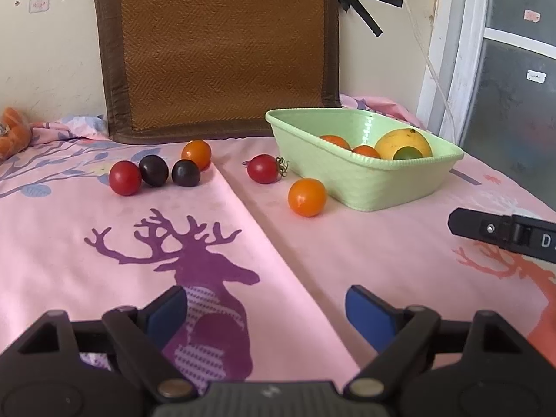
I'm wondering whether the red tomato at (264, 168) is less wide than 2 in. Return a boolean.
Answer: True
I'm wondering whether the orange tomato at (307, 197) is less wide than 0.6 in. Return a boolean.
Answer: False
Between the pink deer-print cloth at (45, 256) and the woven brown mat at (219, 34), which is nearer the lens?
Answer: The pink deer-print cloth
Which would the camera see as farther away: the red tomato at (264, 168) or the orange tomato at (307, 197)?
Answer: The red tomato
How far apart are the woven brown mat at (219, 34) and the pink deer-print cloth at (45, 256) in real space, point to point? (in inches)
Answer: 15.6 in
